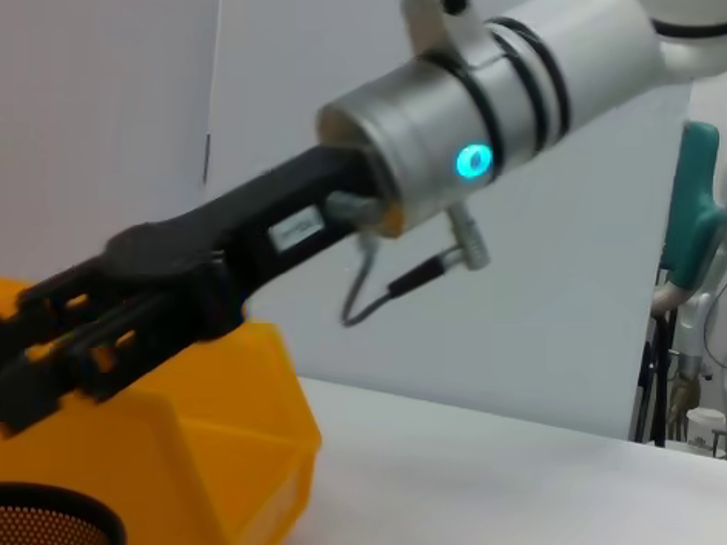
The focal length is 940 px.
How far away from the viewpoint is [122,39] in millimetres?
660

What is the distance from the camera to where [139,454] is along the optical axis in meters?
0.397

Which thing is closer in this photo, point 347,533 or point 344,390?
point 347,533

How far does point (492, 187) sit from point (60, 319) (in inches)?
19.43

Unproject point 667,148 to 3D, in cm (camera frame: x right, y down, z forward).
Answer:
(24.7, -10.1, 75.8)

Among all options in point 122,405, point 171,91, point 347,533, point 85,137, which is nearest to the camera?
point 122,405

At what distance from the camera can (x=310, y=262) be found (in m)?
0.831

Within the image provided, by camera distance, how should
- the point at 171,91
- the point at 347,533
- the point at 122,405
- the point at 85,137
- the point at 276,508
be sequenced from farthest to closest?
the point at 171,91
the point at 85,137
the point at 347,533
the point at 276,508
the point at 122,405

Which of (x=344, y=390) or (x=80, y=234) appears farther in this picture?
(x=344, y=390)

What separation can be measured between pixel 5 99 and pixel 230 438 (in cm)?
23.4

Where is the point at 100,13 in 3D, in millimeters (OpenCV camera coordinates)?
(-174, -173, 629)

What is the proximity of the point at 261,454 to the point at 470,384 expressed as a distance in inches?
13.20

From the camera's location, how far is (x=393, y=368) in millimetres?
830

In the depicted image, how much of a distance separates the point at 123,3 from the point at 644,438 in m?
1.846

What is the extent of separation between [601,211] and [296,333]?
0.943 feet

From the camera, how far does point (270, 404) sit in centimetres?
52.1

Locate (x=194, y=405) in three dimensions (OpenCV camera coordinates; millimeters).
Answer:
(-94, 74, 527)

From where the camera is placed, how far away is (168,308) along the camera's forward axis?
0.343 m

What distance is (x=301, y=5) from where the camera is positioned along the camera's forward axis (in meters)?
0.789

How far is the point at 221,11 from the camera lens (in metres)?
0.802

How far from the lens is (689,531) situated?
2.012 feet

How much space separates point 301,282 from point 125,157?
0.206 m

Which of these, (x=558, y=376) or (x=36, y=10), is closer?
(x=36, y=10)
